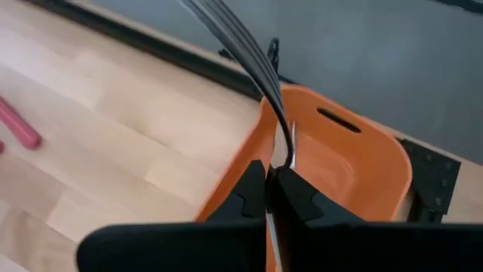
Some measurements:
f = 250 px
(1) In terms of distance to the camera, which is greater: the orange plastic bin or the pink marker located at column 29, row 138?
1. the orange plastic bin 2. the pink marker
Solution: 2
